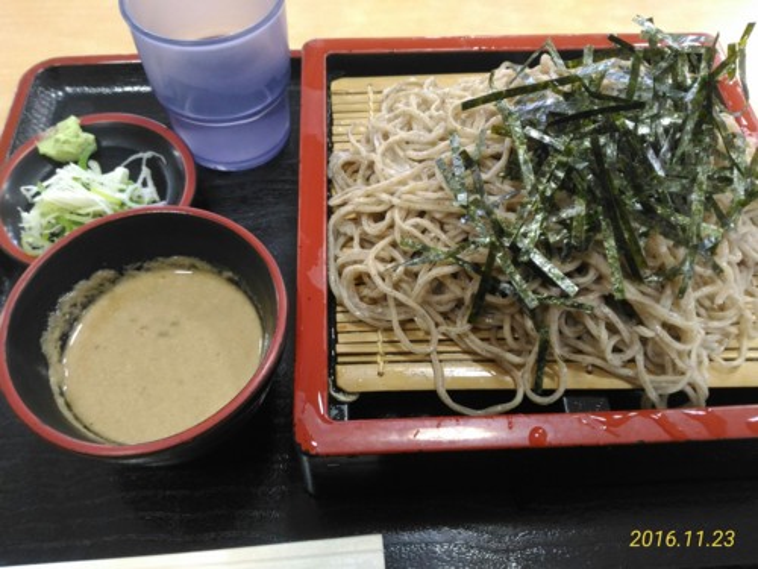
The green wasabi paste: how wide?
25mm
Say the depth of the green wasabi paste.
408mm
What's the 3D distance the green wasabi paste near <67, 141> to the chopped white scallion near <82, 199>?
30mm
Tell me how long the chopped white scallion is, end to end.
65mm
